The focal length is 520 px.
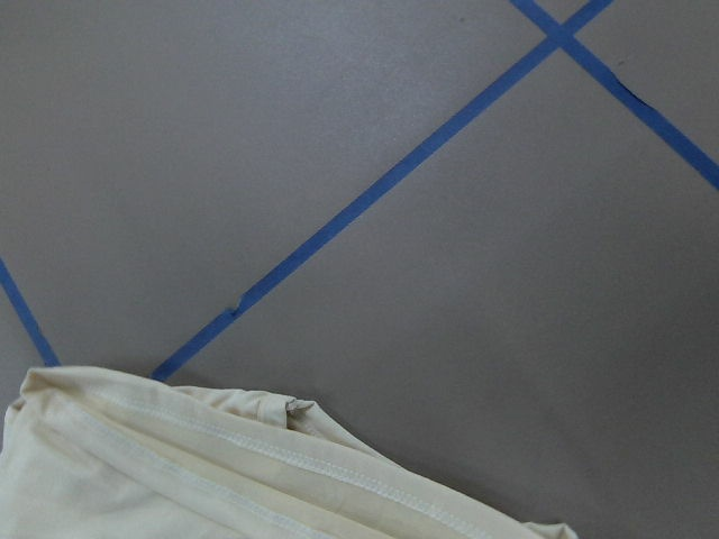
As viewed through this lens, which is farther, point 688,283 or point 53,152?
point 53,152

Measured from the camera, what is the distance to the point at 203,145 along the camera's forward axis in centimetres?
36.1

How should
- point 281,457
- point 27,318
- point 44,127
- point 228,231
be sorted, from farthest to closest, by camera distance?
point 44,127, point 27,318, point 228,231, point 281,457

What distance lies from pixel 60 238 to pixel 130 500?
190mm

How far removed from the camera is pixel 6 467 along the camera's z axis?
13.77 inches

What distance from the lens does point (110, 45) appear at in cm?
40.1

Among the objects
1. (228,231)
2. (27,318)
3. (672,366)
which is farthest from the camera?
(27,318)

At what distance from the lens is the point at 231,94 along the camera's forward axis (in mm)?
364

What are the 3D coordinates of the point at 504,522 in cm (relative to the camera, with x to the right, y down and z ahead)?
(7.6, 13.5, 27.5)

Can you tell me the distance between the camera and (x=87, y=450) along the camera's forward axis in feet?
1.092

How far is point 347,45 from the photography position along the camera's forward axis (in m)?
0.351

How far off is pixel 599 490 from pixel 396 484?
0.107 metres

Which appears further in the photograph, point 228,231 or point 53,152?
point 53,152

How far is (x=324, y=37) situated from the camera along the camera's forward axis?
1.170 ft

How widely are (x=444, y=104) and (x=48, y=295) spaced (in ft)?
0.999

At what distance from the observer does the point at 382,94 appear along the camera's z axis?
33.9 centimetres

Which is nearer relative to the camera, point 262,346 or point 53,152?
point 262,346

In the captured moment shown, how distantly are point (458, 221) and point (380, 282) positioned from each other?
0.060 metres

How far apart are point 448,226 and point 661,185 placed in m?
0.118

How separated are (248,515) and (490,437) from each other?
0.147 meters

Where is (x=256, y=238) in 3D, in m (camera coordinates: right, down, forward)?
(-0.068, -0.019, 0.338)

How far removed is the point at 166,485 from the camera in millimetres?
314

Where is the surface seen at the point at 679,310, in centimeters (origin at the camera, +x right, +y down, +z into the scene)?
(16.9, 2.3, 27.6)
